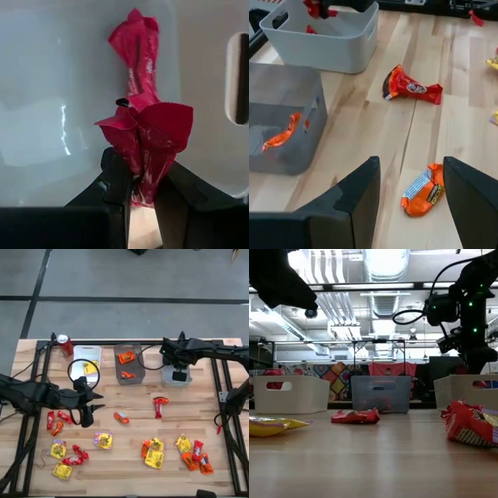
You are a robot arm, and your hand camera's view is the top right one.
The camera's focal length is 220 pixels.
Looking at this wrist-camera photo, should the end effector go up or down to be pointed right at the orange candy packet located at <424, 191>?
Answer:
Down.
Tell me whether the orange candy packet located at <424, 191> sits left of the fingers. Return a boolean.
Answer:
False
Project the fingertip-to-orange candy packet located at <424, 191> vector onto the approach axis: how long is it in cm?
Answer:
13.4 centimeters.
